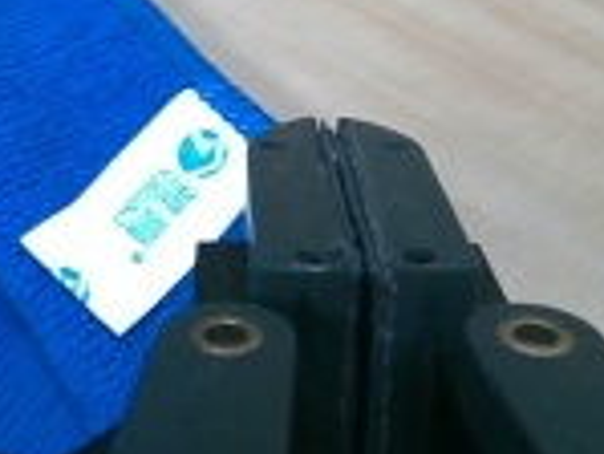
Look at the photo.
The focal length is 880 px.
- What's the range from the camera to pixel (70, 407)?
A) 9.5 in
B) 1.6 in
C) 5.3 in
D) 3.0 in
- C
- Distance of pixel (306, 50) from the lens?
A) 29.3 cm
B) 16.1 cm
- B
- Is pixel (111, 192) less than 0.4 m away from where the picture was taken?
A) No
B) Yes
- B
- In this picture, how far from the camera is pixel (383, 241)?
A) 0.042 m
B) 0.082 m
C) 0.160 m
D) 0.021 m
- B
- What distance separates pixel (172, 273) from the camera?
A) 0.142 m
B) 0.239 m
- A
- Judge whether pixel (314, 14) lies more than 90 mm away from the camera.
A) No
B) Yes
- B
